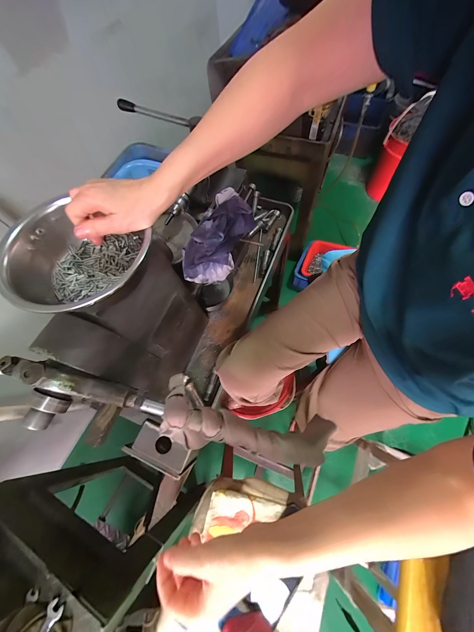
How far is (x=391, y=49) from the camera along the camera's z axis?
0.662 feet

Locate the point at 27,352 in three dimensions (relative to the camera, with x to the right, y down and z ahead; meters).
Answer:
(-0.558, 0.099, 0.635)

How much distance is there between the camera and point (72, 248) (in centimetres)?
34.7

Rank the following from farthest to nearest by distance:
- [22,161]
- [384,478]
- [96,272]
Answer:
[22,161]
[96,272]
[384,478]

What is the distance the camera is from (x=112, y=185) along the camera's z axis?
0.852 feet

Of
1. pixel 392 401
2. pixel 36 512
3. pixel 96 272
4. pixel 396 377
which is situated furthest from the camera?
pixel 36 512

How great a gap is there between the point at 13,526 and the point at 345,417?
2.198 ft

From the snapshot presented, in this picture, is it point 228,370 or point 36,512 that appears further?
point 36,512

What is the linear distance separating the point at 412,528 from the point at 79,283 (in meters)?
0.45

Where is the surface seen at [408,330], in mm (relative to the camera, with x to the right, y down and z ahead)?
(225, 19, 297)

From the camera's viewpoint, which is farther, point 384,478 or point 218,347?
point 218,347

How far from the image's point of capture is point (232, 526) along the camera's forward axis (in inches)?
16.83

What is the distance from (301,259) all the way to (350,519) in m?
1.23

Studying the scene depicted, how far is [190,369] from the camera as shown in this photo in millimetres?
554

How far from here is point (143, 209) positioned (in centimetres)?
26.8

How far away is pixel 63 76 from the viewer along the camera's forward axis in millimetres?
514

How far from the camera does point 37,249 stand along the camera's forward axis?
31.6cm

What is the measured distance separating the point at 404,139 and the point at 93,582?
208.5 cm

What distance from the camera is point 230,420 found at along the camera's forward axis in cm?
29.4

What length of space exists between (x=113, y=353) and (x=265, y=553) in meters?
0.29

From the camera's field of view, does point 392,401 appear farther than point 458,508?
Yes

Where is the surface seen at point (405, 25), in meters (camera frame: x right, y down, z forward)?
(0.141, -0.242, 0.190)

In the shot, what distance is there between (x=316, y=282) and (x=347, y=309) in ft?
0.26
